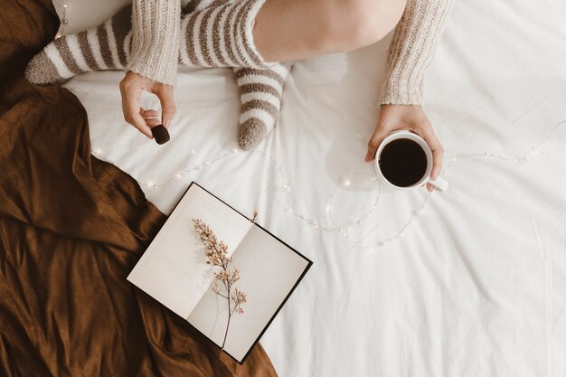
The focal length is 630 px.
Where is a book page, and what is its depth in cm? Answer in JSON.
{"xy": [259, 289], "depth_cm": 104.6}
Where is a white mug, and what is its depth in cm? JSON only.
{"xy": [428, 153], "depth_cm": 98.4}
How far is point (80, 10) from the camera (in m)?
1.153
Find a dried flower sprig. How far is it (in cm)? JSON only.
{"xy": [222, 271], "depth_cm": 105.3}
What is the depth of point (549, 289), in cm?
103.3
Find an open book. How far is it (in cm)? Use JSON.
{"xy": [196, 277], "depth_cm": 105.4}
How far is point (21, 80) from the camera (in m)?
1.124
